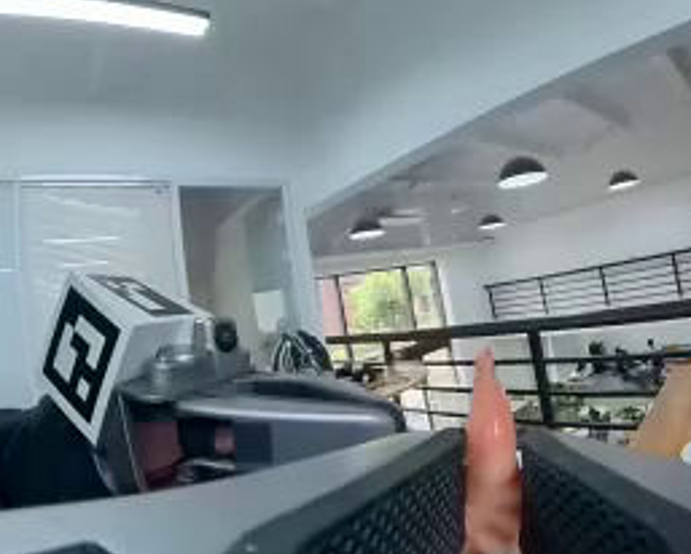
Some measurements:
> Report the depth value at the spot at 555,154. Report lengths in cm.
About 542.3 cm.
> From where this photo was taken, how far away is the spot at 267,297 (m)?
About 3.587 m.
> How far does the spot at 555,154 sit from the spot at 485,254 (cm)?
About 258.4 cm.
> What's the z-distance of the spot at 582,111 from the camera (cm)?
About 430.3 cm.
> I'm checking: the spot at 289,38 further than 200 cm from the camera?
Yep.
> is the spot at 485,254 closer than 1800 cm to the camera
Yep.
